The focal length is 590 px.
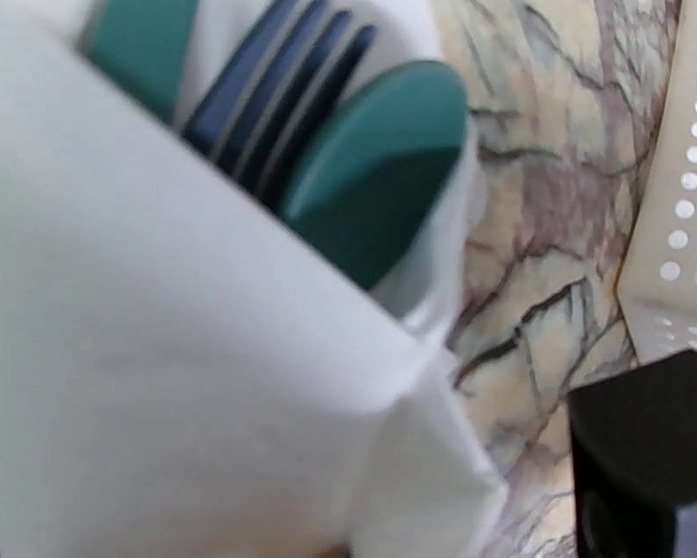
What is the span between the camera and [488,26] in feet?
0.404

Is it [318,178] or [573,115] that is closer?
[318,178]

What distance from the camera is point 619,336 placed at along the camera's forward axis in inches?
9.42

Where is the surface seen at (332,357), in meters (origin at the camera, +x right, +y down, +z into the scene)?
(-0.002, 0.009, 0.071)

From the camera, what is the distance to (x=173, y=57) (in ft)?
0.204

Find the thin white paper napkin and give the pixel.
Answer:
(154, 385)

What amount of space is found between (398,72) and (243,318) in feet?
0.122

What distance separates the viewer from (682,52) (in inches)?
9.58

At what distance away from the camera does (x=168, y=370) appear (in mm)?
63

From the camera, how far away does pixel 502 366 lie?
6.18 inches

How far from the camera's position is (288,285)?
66mm

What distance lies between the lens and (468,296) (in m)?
0.136

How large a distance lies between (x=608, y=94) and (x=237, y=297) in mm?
174

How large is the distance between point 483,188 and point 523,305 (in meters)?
0.042

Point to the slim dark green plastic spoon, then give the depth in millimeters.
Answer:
[374,169], 75 millimeters

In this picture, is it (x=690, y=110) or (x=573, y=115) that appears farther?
(x=690, y=110)

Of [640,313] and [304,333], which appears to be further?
[640,313]

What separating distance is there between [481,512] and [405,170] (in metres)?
0.047

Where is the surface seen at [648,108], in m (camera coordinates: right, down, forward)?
(0.134, -0.077, 0.225)
